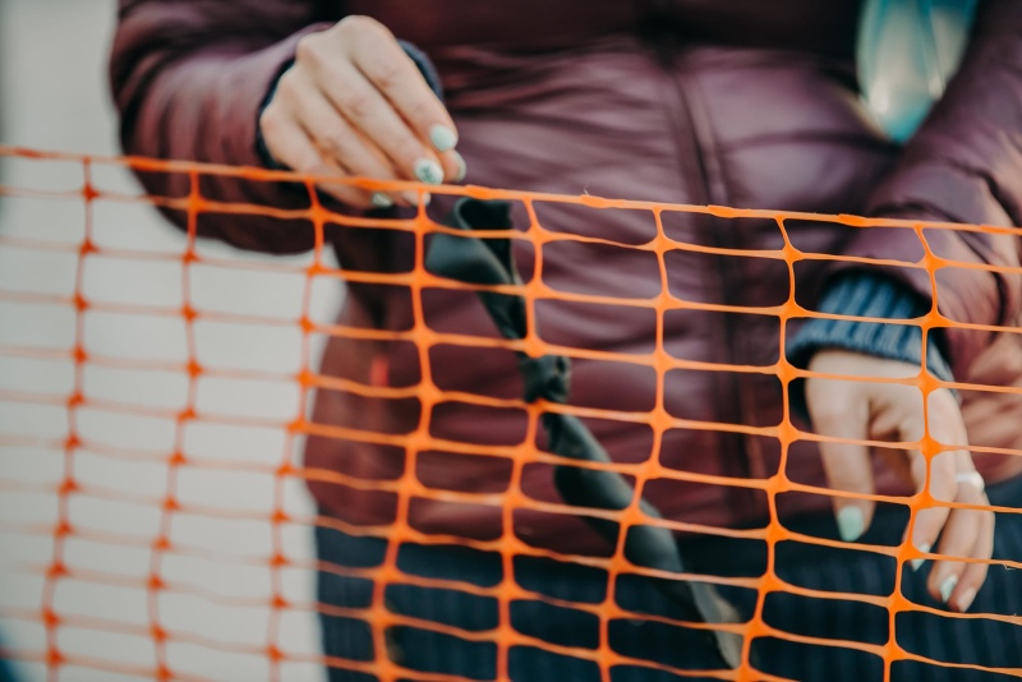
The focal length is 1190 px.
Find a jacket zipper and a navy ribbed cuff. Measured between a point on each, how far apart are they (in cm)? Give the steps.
Jacket zipper: pixel (721, 236), depth ~ 65.3 cm
Navy ribbed cuff: pixel (866, 332), depth ~ 59.7 cm
Difference across the image ~ 8.3 cm
Depth difference = 65.3 - 59.7 = 5.6 cm
Straight-line distance = sqrt(difference across the image**2 + depth difference**2) = sqrt(8.3**2 + 5.6**2) = 10.0 cm
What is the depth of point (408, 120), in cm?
58.8
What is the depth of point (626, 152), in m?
0.669
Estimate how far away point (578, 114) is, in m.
0.674
